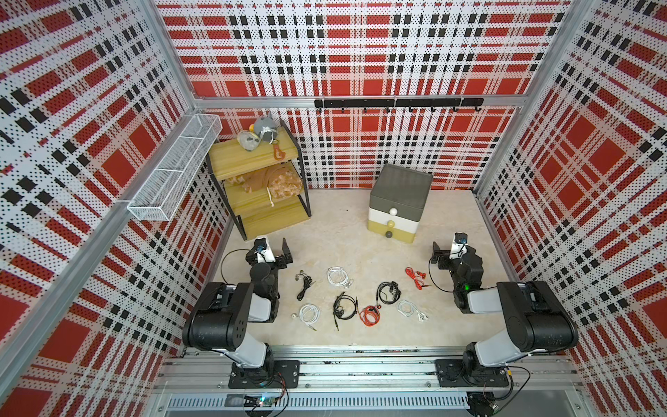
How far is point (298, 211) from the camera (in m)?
1.146
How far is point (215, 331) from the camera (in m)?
0.450
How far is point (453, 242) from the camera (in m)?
0.821
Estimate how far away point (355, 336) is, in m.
0.825
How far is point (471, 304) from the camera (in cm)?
67.5
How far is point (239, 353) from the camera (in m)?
0.528
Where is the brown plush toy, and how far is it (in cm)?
(280, 182), 89.8 cm
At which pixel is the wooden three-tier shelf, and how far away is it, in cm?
(266, 191), 95.5 cm
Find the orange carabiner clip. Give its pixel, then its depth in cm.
(279, 156), 86.8 cm
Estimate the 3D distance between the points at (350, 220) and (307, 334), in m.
0.496
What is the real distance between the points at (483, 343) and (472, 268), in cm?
18.7
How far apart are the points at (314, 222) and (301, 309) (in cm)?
39.0
